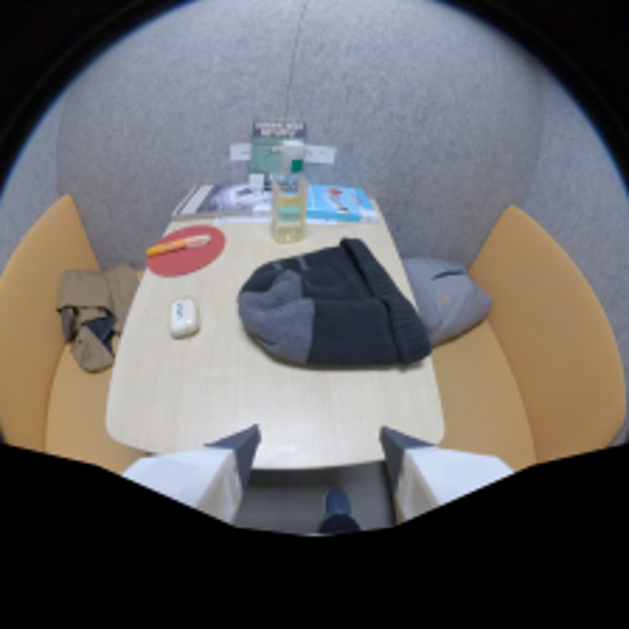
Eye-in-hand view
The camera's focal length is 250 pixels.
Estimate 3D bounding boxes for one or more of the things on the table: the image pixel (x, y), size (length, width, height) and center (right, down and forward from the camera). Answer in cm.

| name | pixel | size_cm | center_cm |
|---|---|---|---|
| white earbud case | [183, 321] | [5.2, 4.0, 2.4] | [-18.0, 0.7, 31.2] |
| dark gray beanie | [341, 304] | [23.4, 22.6, 5.1] | [1.3, -1.9, 34.4] |

